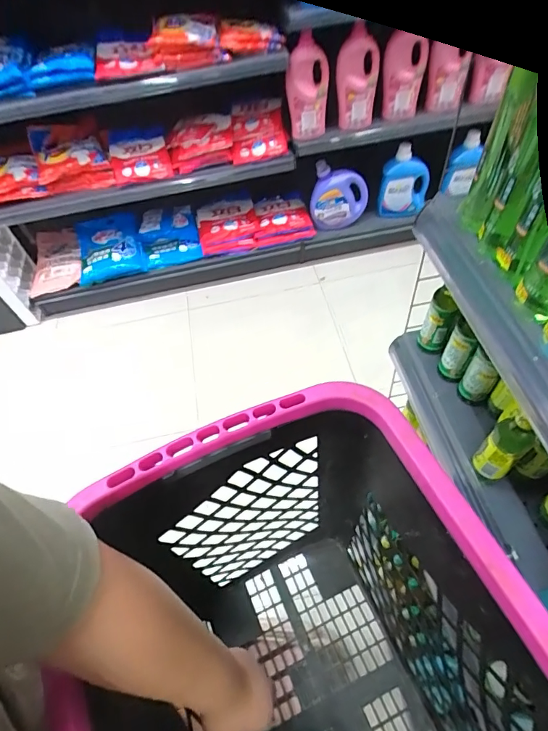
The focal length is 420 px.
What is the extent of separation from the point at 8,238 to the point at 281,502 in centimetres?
157.6

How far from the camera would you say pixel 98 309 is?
186.9 centimetres

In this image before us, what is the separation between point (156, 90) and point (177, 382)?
47.09 inches

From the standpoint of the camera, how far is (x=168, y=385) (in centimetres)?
202.2

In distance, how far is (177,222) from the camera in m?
1.881

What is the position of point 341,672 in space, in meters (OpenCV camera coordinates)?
(0.106, 0.484, 0.666)

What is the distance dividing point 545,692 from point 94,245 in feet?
6.019

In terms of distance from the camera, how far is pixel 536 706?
1.117 feet

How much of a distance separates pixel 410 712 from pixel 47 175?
65.85 inches

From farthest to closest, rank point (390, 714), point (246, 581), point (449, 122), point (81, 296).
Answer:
point (81, 296), point (449, 122), point (246, 581), point (390, 714)

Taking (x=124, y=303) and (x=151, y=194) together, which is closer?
(x=151, y=194)

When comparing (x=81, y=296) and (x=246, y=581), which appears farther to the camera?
(x=81, y=296)

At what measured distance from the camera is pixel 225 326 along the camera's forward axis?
1951 millimetres

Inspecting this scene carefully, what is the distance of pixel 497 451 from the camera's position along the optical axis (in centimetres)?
46.3

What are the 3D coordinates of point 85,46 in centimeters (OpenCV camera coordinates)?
(-55.3, -93.3, 123.6)

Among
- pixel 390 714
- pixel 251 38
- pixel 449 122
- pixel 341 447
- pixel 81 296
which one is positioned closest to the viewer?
pixel 341 447

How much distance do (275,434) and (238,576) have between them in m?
0.396

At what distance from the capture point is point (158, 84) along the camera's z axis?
1216 mm

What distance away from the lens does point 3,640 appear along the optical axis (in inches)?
8.69

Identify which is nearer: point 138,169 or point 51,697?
point 51,697

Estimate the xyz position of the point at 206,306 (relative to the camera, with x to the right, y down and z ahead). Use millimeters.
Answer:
(-296, -258, 1842)

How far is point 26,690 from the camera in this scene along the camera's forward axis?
333 mm

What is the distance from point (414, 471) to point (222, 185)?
1.490 metres
